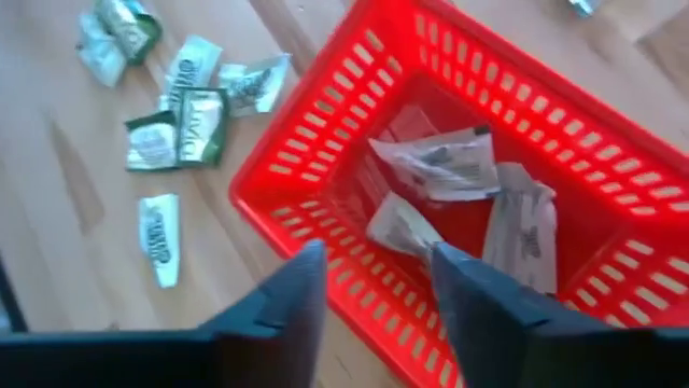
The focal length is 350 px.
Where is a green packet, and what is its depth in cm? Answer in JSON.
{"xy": [205, 100], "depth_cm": 22.4}
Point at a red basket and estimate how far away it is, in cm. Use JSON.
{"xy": [410, 54], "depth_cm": 16.7}
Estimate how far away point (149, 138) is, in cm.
24.2
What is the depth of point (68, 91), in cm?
28.2
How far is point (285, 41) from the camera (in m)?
0.211
